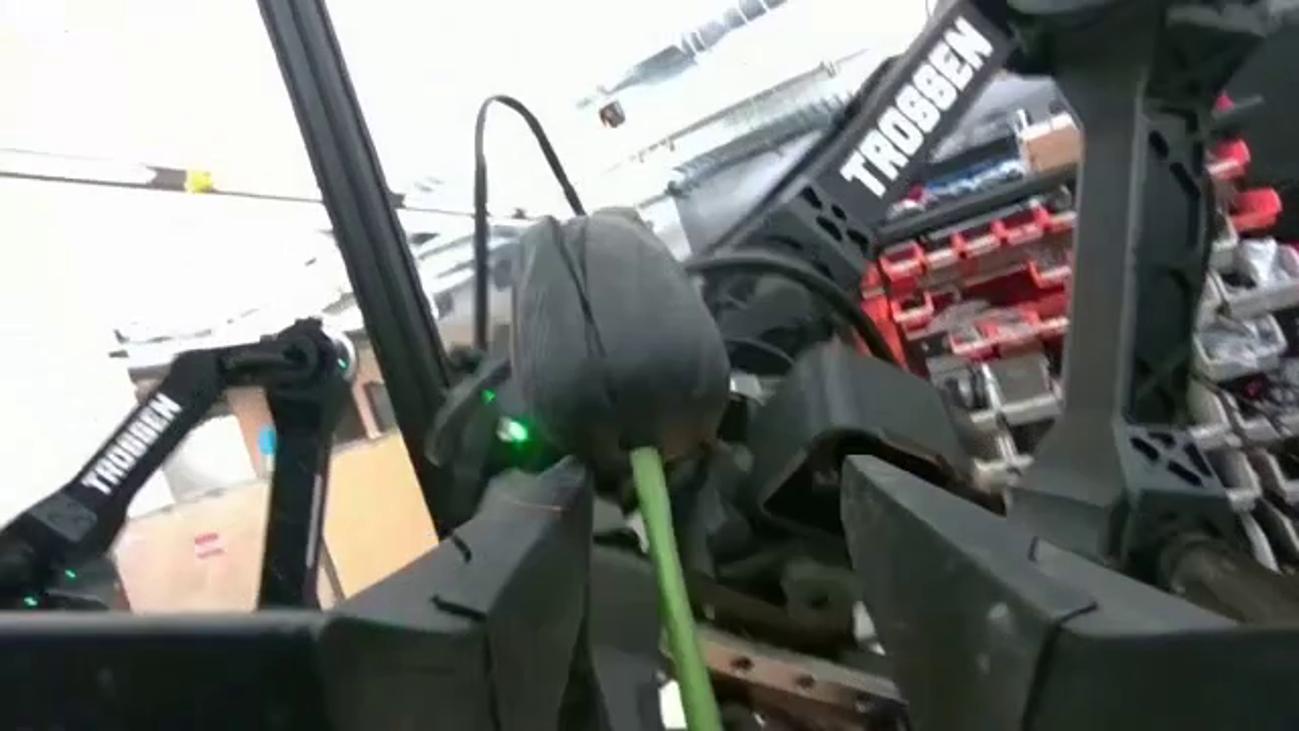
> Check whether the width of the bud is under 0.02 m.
No.
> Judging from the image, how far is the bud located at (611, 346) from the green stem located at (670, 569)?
0.036 m.
